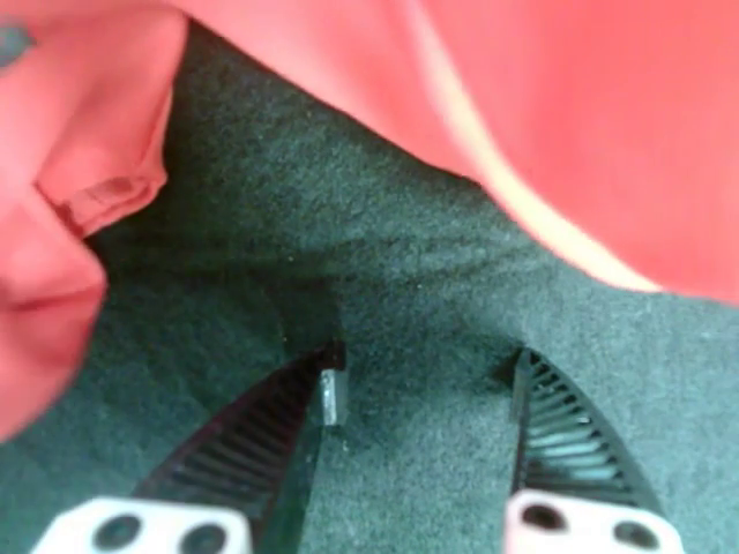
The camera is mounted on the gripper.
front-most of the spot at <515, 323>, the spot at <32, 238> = the spot at <32, 238>
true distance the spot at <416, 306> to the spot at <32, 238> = 8.9cm
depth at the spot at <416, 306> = 13.7cm
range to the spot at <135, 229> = 14.1cm
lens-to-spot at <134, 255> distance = 14.2cm
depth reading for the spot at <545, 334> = 13.5cm
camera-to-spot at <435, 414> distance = 13.9cm
